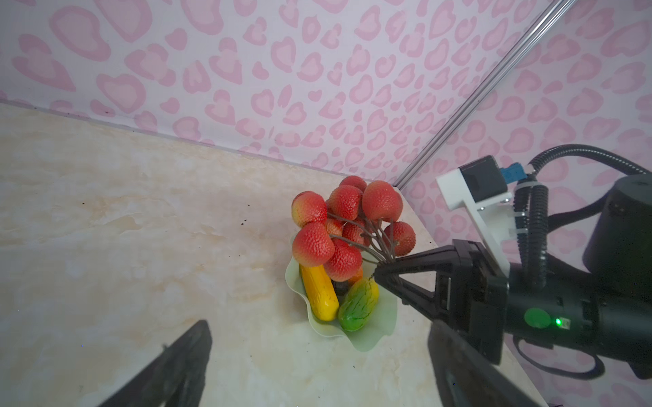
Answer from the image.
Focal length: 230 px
Is the camera more than 800 mm away from the fruit bowl at pixel (367, 338)? Yes or no? -> No.
From this vantage point, how far off is the spot at pixel (110, 189) (mm)? -> 364
When you look at this picture and think about how far things are from the camera, which would you say is nearer, the spot at pixel (124, 366) or the spot at pixel (227, 75)? -> spot at pixel (124, 366)
Judge whether the spot at pixel (166, 114) lies more than 900 mm away from the camera. Yes or no? -> No.
